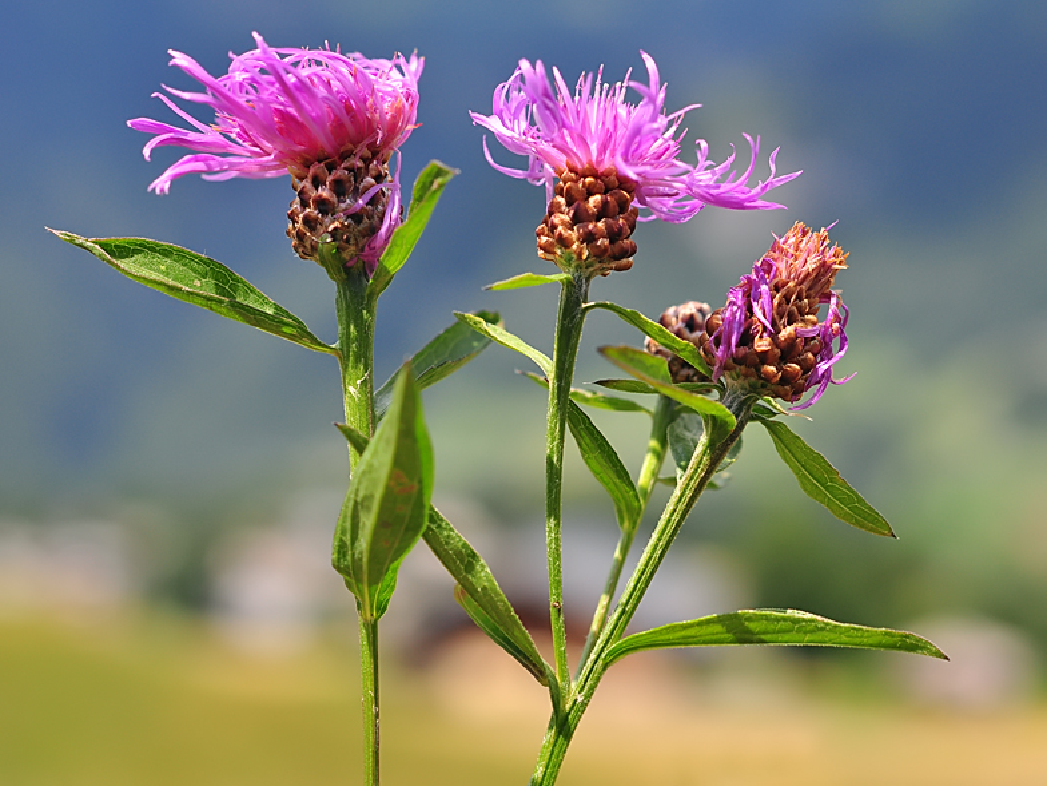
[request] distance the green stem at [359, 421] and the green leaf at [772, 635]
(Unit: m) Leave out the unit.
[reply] 0.057
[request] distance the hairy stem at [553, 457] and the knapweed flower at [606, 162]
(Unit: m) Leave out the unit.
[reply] 0.038
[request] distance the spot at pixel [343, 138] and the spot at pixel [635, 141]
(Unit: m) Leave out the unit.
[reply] 0.037
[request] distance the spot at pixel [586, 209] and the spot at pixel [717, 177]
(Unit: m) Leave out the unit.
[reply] 0.019
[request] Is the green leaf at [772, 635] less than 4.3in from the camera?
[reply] no
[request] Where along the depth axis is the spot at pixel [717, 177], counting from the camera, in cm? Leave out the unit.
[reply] 18.2
